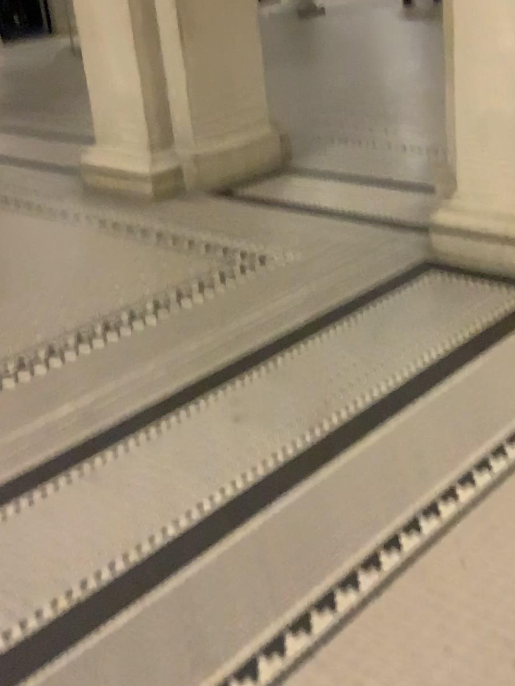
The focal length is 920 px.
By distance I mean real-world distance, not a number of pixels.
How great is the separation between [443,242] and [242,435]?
1636 mm

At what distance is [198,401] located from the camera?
3.09 meters

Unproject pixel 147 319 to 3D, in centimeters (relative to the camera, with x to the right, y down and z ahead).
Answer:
(-45, -10, 381)

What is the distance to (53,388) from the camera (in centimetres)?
329

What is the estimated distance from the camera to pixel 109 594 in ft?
7.31

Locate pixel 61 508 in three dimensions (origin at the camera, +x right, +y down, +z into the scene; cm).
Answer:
(-53, 45, 258)

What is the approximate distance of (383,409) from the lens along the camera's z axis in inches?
114

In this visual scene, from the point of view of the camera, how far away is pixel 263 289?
157 inches

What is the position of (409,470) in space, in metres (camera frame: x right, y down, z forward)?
(0.42, 0.35, 2.57)

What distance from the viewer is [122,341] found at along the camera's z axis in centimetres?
363

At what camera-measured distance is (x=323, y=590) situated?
2152 mm

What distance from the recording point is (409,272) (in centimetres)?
401

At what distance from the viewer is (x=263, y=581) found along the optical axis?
7.22 feet
